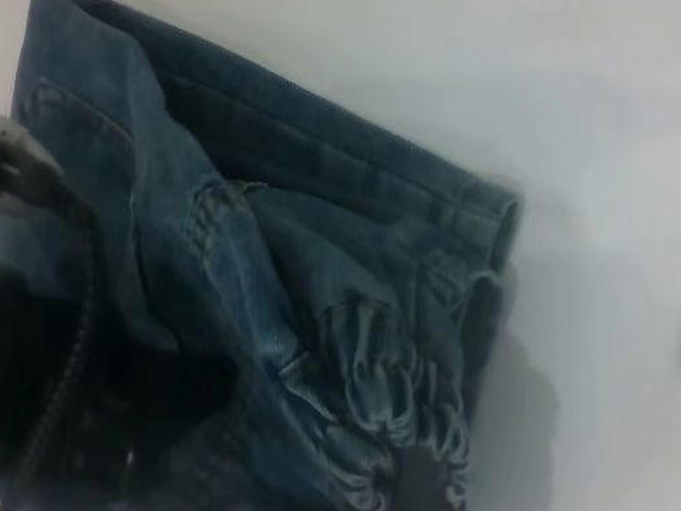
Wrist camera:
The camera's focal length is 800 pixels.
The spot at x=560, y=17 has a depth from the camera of 276 millimeters.
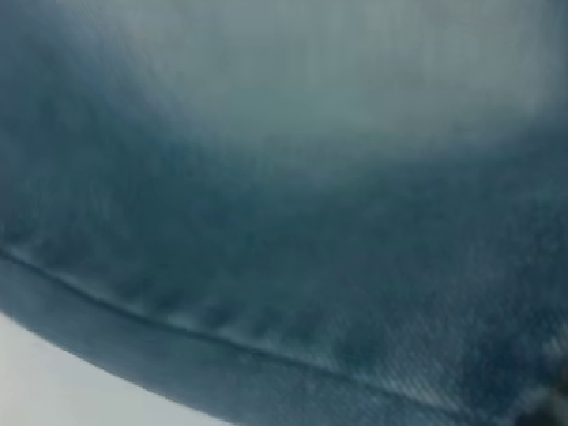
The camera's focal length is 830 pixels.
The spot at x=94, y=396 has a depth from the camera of 259 millimeters.
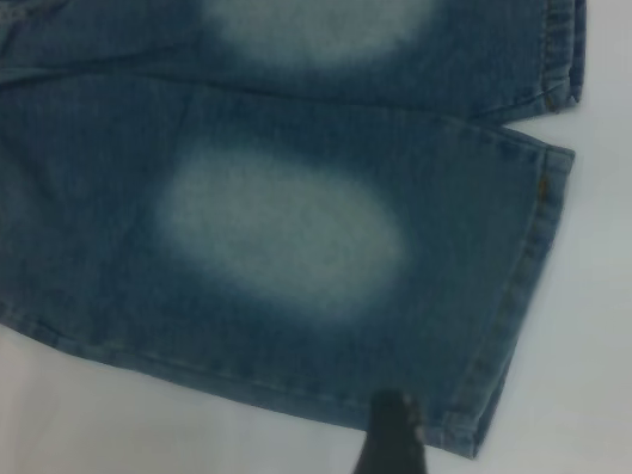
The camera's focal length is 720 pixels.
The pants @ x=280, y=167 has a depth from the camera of 497 millimeters.
